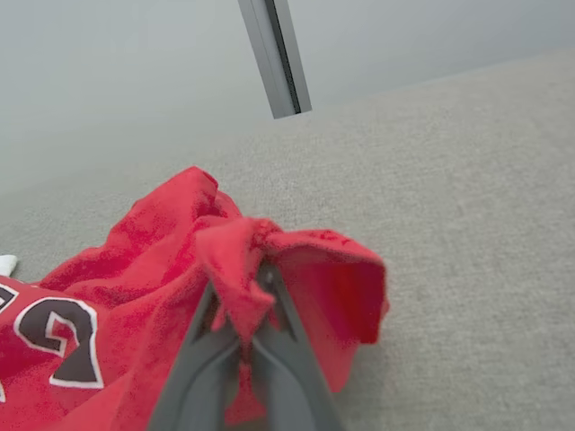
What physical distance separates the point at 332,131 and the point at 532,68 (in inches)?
6.36

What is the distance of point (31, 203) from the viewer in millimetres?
416

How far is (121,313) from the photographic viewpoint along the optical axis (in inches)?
6.66

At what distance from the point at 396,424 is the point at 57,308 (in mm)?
147

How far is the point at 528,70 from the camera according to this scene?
0.360 m

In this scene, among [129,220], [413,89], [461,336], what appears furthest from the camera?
[413,89]

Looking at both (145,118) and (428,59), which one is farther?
(145,118)

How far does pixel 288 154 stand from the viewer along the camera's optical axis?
334 millimetres

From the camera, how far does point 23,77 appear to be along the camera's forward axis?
701mm

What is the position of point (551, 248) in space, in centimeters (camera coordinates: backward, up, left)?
(-19.8, -1.4, -11.4)

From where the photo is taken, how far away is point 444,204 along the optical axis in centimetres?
23.9

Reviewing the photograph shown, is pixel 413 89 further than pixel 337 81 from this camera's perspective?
No

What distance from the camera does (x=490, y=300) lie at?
18.3 cm

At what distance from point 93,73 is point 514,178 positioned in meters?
0.653

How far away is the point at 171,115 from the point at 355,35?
30.9cm

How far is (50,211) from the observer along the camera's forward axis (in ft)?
1.239

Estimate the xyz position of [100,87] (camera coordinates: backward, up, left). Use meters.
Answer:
(-0.704, 0.208, 0.304)

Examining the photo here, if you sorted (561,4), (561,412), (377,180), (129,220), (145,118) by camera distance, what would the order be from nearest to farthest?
(561,412) → (129,220) → (377,180) → (561,4) → (145,118)

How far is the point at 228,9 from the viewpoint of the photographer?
63.3 cm

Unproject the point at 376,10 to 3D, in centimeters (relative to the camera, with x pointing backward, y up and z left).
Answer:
(-62.5, 27.8, -11.9)

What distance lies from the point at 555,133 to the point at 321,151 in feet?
0.470

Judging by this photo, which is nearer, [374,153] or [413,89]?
[374,153]

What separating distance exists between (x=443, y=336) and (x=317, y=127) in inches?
9.14
